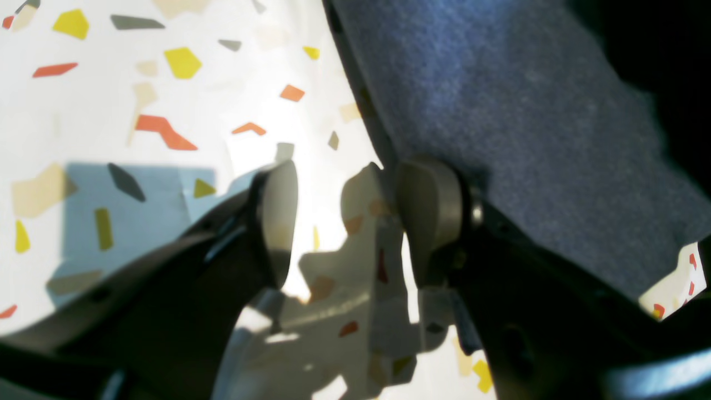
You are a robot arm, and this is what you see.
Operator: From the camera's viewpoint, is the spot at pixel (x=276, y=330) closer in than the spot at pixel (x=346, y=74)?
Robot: yep
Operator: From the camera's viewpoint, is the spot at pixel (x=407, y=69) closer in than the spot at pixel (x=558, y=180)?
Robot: yep
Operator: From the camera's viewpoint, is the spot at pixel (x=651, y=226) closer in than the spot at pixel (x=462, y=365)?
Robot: nope
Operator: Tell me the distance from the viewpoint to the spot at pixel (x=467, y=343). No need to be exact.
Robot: I'd estimate 14 centimetres.
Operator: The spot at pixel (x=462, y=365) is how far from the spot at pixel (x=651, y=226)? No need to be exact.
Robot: I get 13 centimetres.
